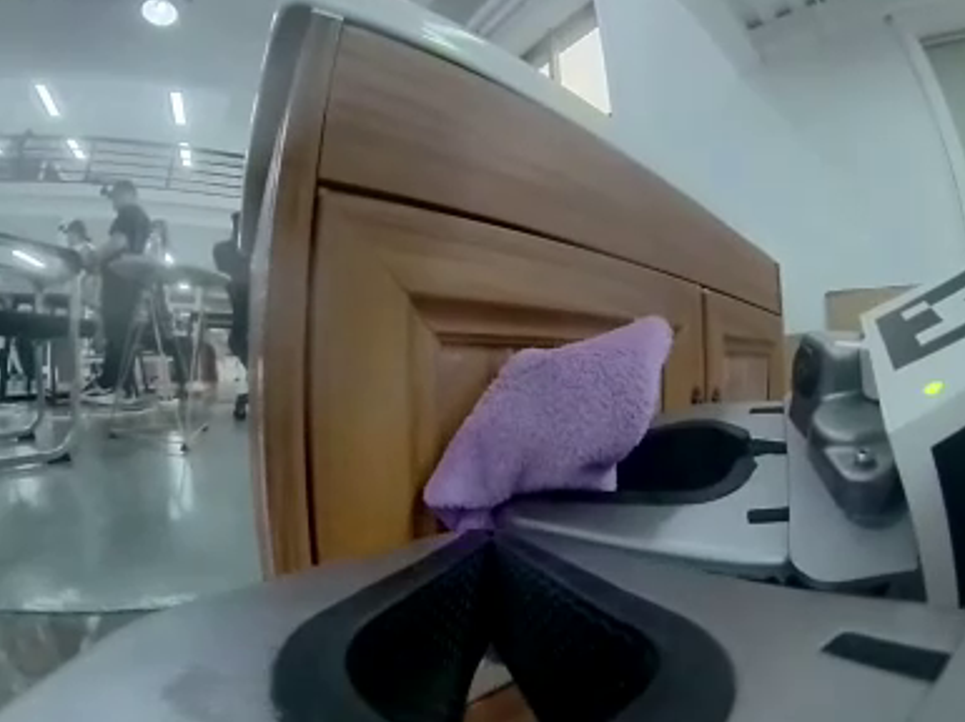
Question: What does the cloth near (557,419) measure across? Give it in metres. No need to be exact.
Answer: About 0.05 metres across.

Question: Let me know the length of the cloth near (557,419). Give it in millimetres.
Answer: About 77 millimetres.

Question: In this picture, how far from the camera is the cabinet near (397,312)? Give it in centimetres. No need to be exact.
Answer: Around 13 centimetres.

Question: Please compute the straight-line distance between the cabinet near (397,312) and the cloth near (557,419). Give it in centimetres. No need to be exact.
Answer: That's roughly 7 centimetres.

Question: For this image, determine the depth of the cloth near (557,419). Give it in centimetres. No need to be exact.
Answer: The camera is 12 centimetres from the cloth near (557,419).

